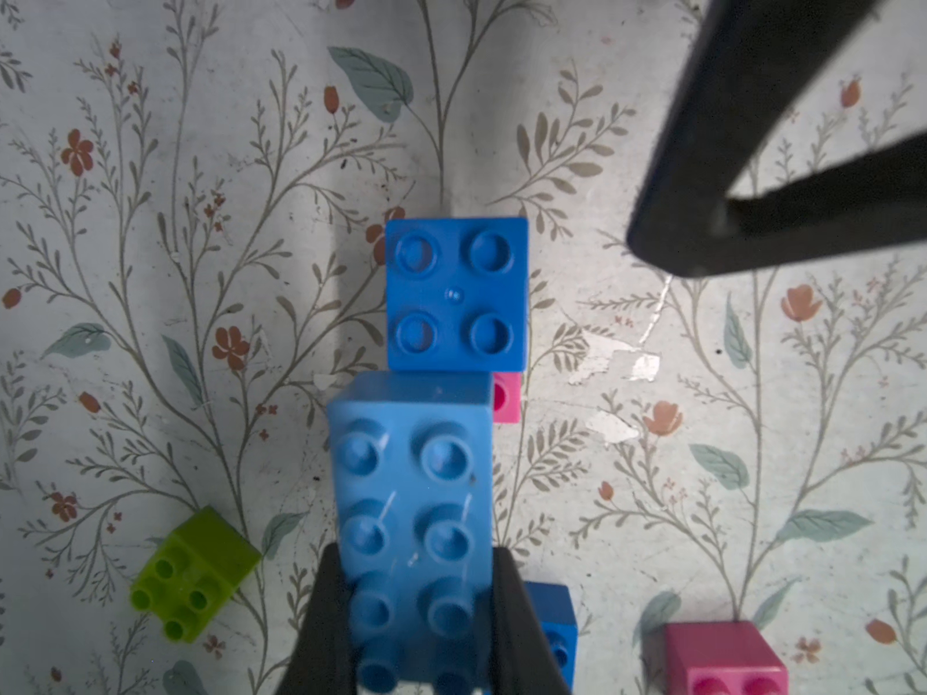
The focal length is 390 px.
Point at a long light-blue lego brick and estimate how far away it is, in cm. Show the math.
Pixel: (407, 421)
Endpoints: (339, 533), (491, 533)
Apparent size = 491 - 339 = 152 px
Actual size ≈ 2.9 cm
Distance from the camera = focal length * actual size / apparent size = 390 * 2.9 / 152 = 7.4 cm
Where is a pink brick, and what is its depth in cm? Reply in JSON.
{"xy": [720, 659], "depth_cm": 13.3}
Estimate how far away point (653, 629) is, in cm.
15.1
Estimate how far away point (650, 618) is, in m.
0.15
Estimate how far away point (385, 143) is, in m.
0.14
